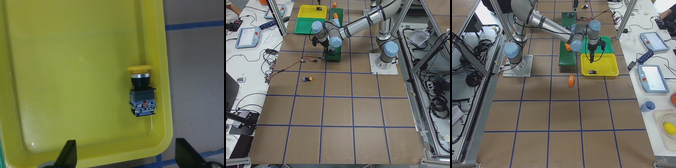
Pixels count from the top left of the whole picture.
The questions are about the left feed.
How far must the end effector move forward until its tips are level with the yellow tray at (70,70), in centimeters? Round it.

11 cm.

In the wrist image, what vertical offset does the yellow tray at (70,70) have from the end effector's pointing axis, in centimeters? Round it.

7 cm up.

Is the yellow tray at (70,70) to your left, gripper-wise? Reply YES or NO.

YES.

